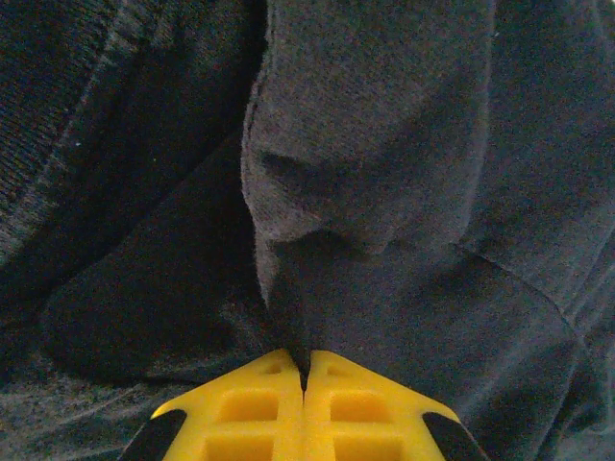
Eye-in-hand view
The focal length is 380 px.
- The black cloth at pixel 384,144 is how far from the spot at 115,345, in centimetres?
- Straight line: 8.1 centimetres.
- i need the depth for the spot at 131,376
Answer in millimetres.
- 96 millimetres from the camera.
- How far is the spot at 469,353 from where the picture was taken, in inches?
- The camera is 5.2 inches from the spot at 469,353.
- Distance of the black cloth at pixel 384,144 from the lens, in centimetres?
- I'd estimate 8.7 centimetres.
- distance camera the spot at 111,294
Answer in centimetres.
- It's 8.9 centimetres away.
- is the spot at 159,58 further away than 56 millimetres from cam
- yes
